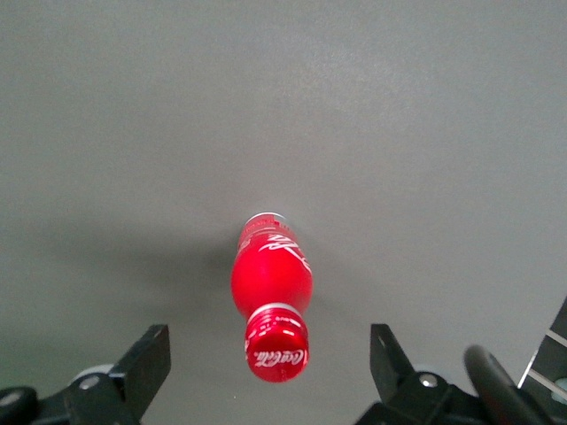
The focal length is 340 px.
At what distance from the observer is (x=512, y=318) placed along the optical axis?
1.158 ft

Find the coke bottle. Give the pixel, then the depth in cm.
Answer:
(272, 300), 16.8 cm

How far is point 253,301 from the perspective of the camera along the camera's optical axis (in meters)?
0.17

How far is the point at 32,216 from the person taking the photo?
0.29 m

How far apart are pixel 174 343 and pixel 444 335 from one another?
272mm

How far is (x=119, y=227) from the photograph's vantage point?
30.0 cm

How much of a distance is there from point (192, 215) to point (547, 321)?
15.03 inches

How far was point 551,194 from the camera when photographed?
329 millimetres

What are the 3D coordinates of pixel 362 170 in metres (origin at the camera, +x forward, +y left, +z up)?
(0.307, -0.068, 0.038)

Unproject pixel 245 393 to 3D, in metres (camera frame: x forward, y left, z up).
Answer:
(0.345, 0.042, -0.184)

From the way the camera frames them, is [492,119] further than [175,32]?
Yes

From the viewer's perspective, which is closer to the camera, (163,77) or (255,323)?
(255,323)

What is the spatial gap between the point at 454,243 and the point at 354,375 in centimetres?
16.9

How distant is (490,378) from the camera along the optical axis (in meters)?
0.12

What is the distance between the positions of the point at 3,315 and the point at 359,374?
0.34 m

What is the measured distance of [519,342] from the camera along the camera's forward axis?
36.0cm

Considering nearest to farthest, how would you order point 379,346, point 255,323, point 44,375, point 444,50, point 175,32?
point 379,346, point 255,323, point 175,32, point 444,50, point 44,375

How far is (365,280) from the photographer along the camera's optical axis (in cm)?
33.0
